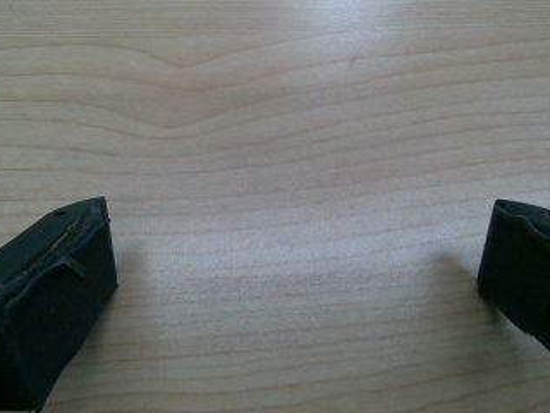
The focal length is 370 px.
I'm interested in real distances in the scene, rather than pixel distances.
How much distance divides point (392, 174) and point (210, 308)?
84 millimetres

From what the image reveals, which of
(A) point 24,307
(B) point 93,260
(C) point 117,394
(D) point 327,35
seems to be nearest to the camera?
(A) point 24,307

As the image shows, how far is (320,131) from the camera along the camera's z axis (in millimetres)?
154

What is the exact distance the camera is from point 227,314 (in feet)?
0.401

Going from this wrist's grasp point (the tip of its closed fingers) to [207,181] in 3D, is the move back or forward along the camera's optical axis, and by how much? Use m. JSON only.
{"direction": "forward", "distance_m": 0.030}

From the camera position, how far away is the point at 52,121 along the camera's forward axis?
0.152 meters

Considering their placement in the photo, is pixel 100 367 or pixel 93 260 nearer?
pixel 93 260

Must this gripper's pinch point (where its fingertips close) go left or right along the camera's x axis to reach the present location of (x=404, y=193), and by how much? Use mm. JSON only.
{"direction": "right", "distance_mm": 44}

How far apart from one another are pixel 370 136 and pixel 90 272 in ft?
0.379

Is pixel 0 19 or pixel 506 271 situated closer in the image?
pixel 506 271

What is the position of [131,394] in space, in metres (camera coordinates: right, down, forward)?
(-0.044, 0.057, 0.111)

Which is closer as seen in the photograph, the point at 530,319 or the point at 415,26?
the point at 530,319

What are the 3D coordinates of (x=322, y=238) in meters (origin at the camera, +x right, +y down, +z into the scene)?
(0.017, 0.011, 0.134)

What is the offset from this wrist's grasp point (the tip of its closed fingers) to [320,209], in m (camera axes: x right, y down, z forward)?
(0.012, -0.001, 0.027)

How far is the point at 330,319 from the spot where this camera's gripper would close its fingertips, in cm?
3.9

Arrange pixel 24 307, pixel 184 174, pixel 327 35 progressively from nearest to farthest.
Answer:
1. pixel 24 307
2. pixel 184 174
3. pixel 327 35

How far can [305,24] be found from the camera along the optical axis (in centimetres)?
17.9

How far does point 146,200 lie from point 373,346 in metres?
0.094

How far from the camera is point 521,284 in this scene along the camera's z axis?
0.280 feet

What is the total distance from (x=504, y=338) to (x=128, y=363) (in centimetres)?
12.0

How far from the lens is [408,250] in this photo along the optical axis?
0.438ft

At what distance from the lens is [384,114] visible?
0.158 m

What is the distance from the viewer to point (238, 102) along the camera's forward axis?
0.520ft

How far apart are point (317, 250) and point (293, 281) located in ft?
0.046

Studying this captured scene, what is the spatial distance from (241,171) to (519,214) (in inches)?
3.59

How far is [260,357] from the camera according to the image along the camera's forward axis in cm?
11.7

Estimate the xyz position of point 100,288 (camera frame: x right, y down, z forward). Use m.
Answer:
(-0.042, 0.020, 0.087)
